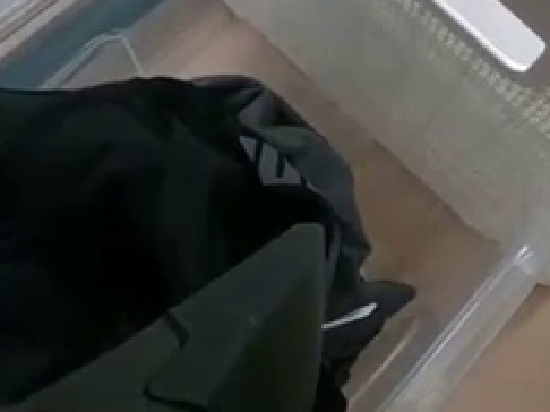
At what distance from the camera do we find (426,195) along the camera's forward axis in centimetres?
38.7

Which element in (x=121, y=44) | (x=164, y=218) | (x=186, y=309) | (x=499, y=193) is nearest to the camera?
(x=186, y=309)

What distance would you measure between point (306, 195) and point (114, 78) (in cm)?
16.9

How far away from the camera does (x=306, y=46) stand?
1.175 ft

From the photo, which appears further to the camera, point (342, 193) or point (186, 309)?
point (342, 193)

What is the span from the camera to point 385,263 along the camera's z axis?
378 mm

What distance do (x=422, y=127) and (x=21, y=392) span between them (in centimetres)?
19.1

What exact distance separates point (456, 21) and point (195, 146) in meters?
0.09

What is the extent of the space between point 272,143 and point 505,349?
0.554ft

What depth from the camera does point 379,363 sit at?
36.6cm

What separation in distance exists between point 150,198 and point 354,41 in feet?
0.46

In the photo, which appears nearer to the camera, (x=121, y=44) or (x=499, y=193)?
(x=499, y=193)

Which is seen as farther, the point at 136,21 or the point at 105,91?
the point at 136,21

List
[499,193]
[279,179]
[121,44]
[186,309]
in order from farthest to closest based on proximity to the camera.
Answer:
[121,44]
[499,193]
[279,179]
[186,309]

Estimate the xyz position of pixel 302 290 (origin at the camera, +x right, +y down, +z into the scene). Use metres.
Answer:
(0.003, 0.010, 0.087)

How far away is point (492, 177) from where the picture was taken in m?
0.30

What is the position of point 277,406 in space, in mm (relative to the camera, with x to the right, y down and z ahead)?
(1, 21, 80)

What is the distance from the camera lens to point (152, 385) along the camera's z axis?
0.07 meters

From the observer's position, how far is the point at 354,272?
0.27 m

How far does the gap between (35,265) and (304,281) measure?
0.14m

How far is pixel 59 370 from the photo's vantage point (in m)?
0.21

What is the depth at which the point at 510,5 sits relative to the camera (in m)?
0.20

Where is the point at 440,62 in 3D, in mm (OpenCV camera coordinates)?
(60, -52, 258)
